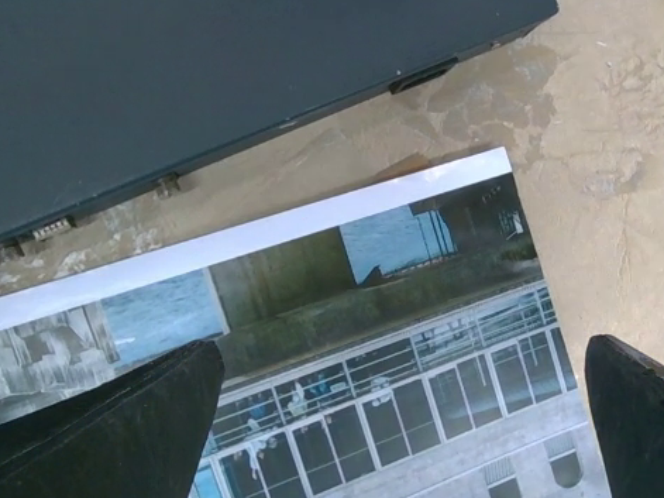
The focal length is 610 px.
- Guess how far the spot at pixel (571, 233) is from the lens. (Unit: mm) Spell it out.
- Three hundred twenty-four millimetres.
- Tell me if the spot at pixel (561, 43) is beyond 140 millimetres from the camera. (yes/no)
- Yes.
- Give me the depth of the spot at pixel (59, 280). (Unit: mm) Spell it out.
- Two hundred ninety-two millimetres.
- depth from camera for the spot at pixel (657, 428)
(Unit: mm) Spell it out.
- Ninety-five millimetres.
